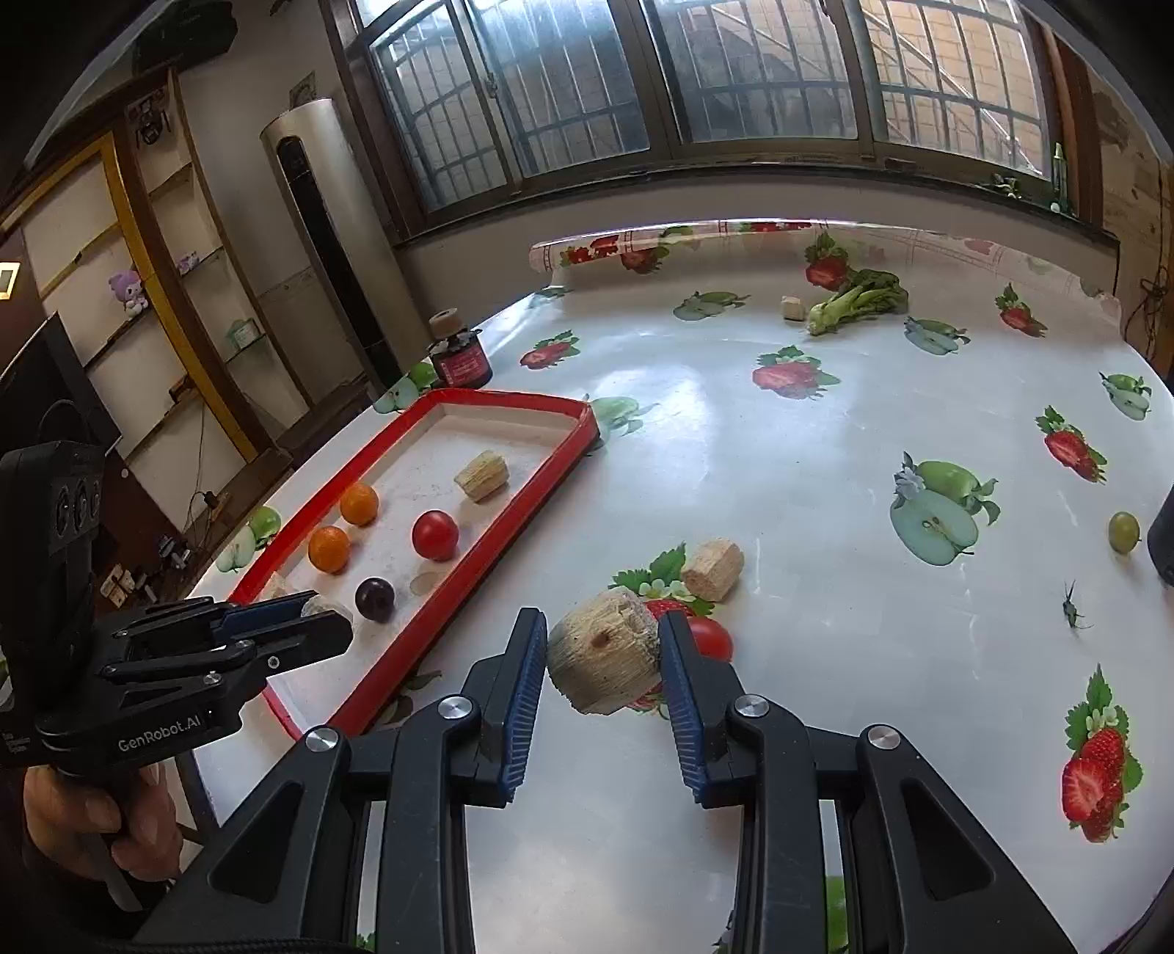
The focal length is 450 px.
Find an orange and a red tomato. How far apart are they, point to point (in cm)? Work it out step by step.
Orange: pixel (328, 541), depth ≈ 29.6 cm
Red tomato: pixel (434, 534), depth ≈ 27.7 cm
Offset across the image ≈ 9.8 cm
Depth offset = 29.6 - 27.7 = 1.9 cm
Straight-line distance = √(offset across the image² + depth offset²) = √(9.8² + 1.9²) = 10.0 cm
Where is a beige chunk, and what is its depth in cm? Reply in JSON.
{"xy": [605, 650], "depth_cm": 12.0}
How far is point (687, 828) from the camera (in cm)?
14.7
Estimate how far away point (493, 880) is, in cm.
14.3
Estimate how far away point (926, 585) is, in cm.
18.9
